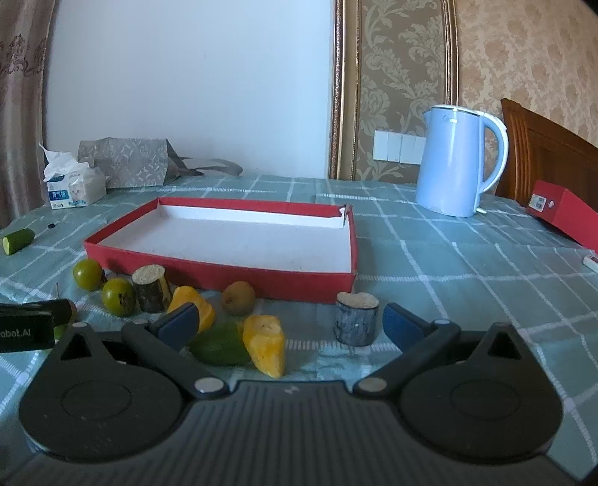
From this vantage point, how far off is the spot at column 289, row 188, in inches? Reply in plain English. From where the picture was taken, the spot at column 289, row 188 is about 25.2in away.
Work out how far the spot at column 334, row 21 is from the spot at column 212, row 109. Answer in inches. Reply in plain English. The spot at column 334, row 21 and the spot at column 212, row 109 are 19.0in apart.
Does the spot at column 371, row 332 lie beyond 3in of the camera? (yes/no) yes
Along the optical axis, what's the offset from the spot at column 458, row 413 to the spot at column 212, row 109, in inches? Reply in plain English. The depth of the spot at column 212, row 109 exceeds that of the spot at column 458, row 413 by 31.1in.
Estimate the distance that separates the spot at column 458, row 413 and the spot at column 417, row 110. Answer in inches. Reply in plain English. As the crow flies, the spot at column 458, row 413 to the spot at column 417, row 110 is 34.8in.
Would the spot at column 417, row 110 be more than 16in from the camera in this shot? (yes/no) yes
